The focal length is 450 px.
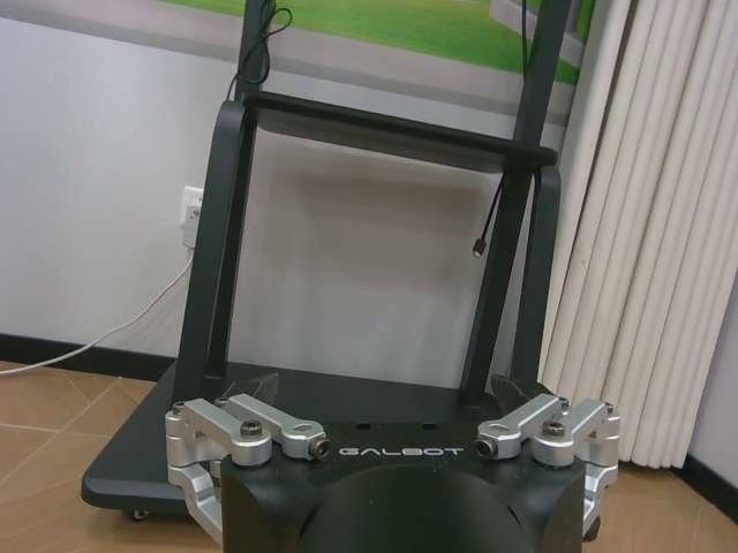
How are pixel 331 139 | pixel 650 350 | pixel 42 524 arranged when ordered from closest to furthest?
pixel 42 524 < pixel 331 139 < pixel 650 350

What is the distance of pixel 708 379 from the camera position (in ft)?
3.076

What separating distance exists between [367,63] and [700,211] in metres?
0.708

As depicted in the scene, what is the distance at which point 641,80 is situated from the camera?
2.642ft

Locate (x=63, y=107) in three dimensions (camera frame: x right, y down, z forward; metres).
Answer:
(-0.591, -0.343, 0.888)

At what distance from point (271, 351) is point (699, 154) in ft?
3.075

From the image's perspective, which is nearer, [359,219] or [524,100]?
[524,100]

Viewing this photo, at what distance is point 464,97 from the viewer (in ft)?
3.061

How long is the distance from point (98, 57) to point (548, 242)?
91.1cm

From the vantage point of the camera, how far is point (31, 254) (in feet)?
3.077

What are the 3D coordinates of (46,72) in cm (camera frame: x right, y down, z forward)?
(-61.5, -40.8, 87.4)

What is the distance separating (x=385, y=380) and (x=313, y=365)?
0.166 meters

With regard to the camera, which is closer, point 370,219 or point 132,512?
point 132,512

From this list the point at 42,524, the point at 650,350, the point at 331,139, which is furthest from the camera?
the point at 650,350

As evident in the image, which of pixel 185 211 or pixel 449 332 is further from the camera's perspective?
pixel 449 332

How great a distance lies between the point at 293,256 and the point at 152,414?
416mm

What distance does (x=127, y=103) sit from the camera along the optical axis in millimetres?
893

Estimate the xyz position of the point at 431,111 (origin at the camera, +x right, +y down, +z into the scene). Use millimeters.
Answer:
(144, -352, 935)

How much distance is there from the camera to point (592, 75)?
0.828 m

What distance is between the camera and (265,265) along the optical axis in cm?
97.2

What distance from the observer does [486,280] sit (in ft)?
2.962

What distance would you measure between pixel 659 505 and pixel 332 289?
77.0cm

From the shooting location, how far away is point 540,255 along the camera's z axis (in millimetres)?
735
